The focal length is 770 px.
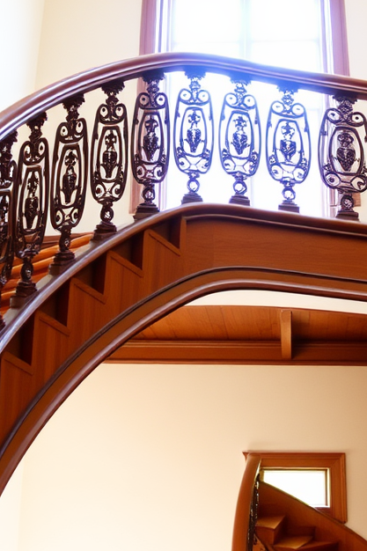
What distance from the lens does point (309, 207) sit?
7454 millimetres

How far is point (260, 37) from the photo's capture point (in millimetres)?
8129

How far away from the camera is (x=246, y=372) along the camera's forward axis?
262 inches

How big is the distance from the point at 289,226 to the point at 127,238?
3.84ft

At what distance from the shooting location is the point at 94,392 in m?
6.76

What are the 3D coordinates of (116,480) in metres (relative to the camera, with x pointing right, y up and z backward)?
(-0.57, -1.77, -6.59)

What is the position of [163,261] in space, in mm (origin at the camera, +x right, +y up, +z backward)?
(-111, 72, -4308)

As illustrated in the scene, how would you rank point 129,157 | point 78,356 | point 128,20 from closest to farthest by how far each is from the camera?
point 78,356 → point 129,157 → point 128,20

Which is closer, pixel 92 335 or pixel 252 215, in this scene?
pixel 92 335

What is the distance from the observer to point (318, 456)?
21.1 feet

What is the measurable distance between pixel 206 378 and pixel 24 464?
175 centimetres

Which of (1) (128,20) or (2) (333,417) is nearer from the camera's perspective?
(2) (333,417)

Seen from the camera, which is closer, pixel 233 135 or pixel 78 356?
pixel 78 356

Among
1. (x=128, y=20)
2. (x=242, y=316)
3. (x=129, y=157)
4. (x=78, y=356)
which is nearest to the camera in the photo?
(x=78, y=356)

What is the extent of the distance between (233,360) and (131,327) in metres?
2.78

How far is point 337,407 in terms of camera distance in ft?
21.4

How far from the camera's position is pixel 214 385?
21.9 feet

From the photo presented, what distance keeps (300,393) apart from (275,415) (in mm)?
290

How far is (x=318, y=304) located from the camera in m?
5.24

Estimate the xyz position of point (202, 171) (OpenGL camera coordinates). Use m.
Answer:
(0.12, 0.63, -4.71)

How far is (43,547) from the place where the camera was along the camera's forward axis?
6.49m

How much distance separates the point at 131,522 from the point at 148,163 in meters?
3.39

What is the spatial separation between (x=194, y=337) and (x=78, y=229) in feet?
5.41
